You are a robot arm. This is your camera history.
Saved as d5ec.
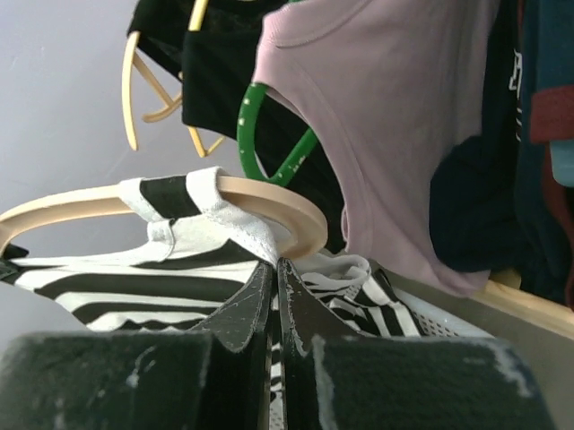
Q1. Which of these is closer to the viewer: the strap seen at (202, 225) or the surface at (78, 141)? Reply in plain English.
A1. the strap seen at (202, 225)

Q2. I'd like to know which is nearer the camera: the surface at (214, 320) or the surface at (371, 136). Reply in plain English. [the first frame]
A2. The surface at (214, 320), it seems.

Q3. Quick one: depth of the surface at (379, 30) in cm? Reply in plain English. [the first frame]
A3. About 26.4 centimeters.

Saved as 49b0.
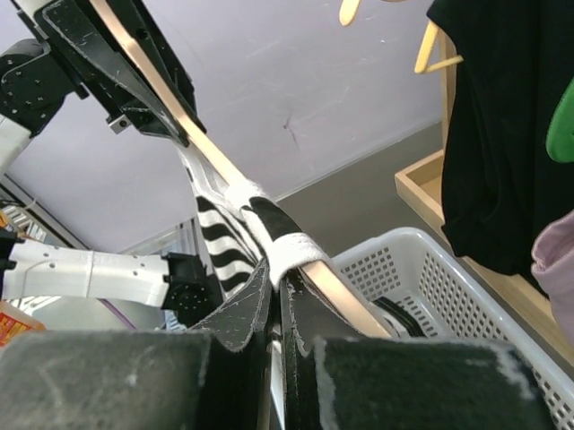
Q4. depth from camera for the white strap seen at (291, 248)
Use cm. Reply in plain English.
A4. That's 12.0 centimeters.

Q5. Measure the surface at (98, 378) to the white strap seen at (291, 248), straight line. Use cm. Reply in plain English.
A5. Straight line: 9.0 centimeters.

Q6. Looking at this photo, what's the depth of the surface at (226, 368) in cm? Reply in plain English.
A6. Roughly 4.0 centimeters.

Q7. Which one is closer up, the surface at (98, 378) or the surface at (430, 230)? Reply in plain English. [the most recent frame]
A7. The surface at (98, 378), I think.

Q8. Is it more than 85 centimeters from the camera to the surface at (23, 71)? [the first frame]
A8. No.

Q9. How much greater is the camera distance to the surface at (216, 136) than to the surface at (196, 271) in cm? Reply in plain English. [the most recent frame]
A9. About 21.3 centimeters further away.

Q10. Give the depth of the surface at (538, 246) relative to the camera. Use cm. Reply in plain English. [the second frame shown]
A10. Maybe 26.8 centimeters.

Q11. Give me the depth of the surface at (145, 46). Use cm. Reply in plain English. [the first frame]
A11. Depth: 32.5 centimeters.

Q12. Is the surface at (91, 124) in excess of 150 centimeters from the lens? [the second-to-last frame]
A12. No.

